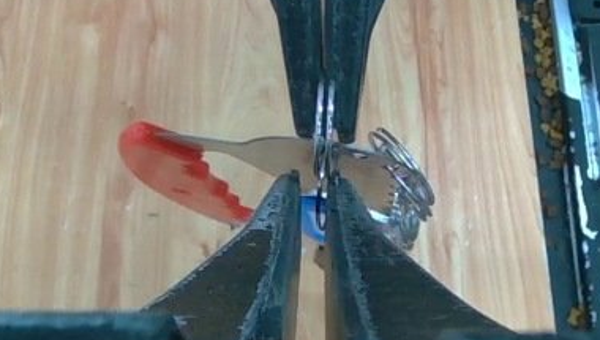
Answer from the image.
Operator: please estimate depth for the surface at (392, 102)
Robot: roughly 17.5 inches
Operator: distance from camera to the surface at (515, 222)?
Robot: roughly 16.4 inches
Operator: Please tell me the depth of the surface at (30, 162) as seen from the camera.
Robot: roughly 17.9 inches
